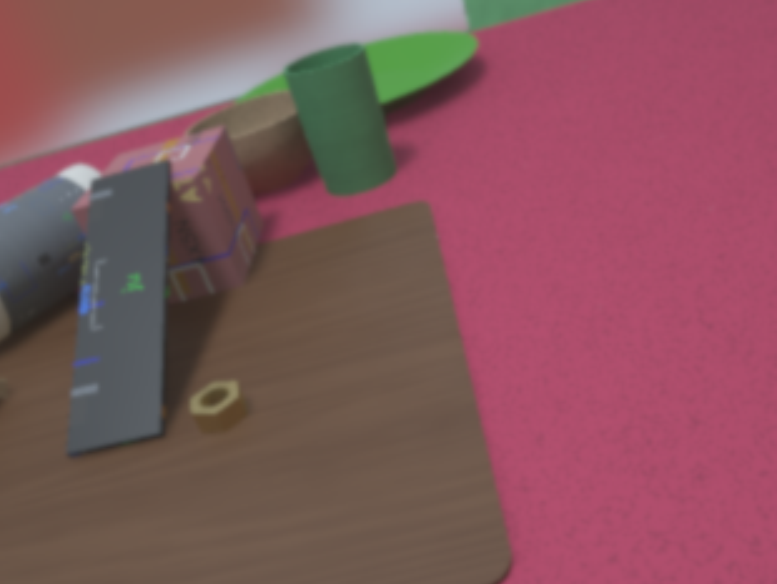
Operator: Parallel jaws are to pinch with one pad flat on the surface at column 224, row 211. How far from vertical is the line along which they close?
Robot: 89 degrees.
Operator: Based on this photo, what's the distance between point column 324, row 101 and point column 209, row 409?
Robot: 220 millimetres.
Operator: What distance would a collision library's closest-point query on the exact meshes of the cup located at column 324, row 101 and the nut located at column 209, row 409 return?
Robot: 199 millimetres.
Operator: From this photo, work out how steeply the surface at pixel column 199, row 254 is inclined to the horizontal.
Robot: 90 degrees.
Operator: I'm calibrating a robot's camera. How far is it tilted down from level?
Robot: 29 degrees.
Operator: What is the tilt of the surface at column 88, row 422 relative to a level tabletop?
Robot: 28 degrees.
